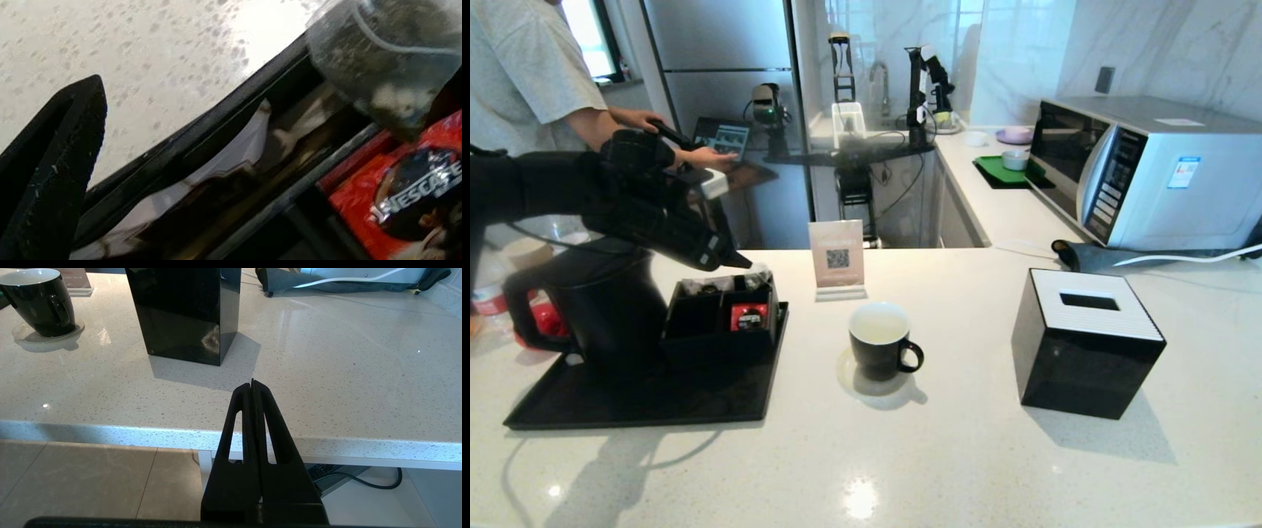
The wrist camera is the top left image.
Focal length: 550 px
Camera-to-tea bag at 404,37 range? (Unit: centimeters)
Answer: 15.7
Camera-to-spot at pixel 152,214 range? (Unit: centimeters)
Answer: 18.7
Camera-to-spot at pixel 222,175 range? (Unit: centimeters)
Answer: 19.5
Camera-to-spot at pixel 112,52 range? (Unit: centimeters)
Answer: 29.2
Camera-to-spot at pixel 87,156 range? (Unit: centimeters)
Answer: 11.7
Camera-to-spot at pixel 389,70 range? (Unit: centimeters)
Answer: 16.4
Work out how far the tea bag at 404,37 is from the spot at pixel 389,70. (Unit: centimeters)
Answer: 1.2
